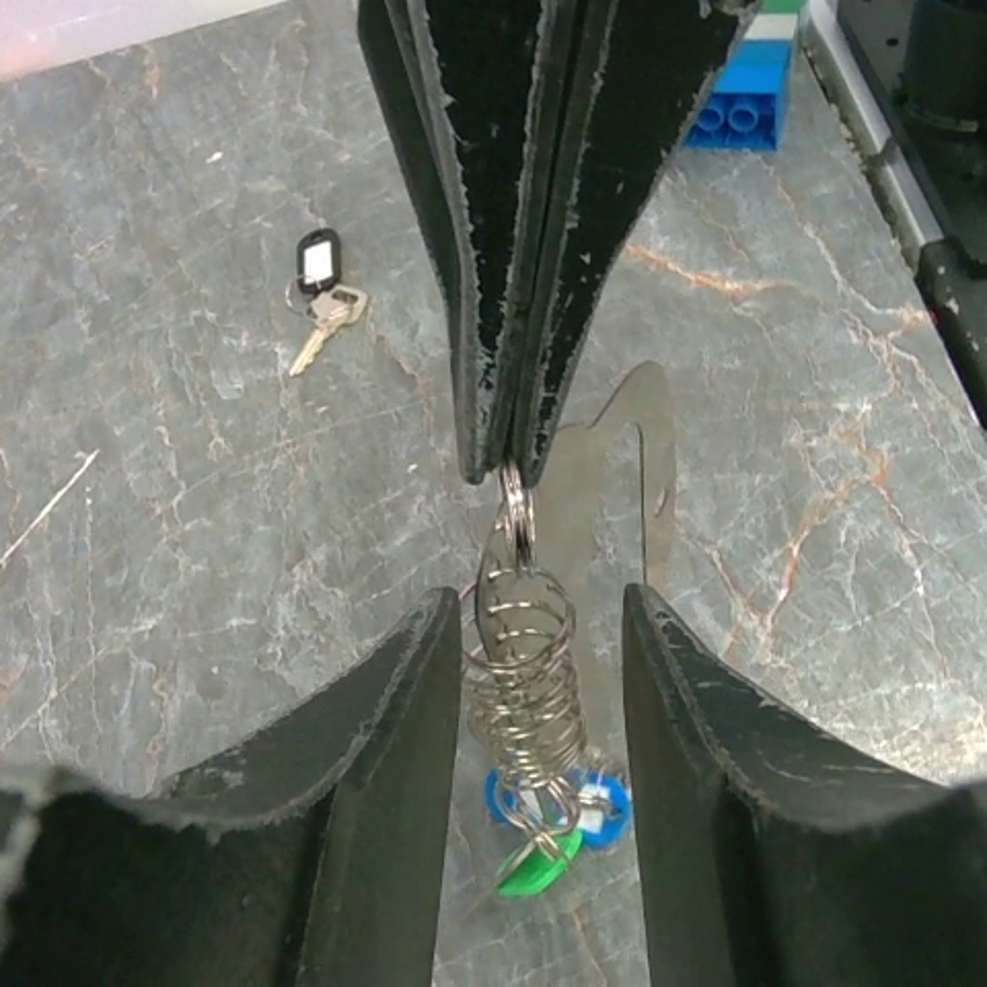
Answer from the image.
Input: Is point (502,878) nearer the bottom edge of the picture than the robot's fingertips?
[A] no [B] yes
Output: [B] yes
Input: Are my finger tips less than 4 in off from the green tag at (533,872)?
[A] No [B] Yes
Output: [A] No
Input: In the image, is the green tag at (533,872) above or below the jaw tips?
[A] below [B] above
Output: [A] below
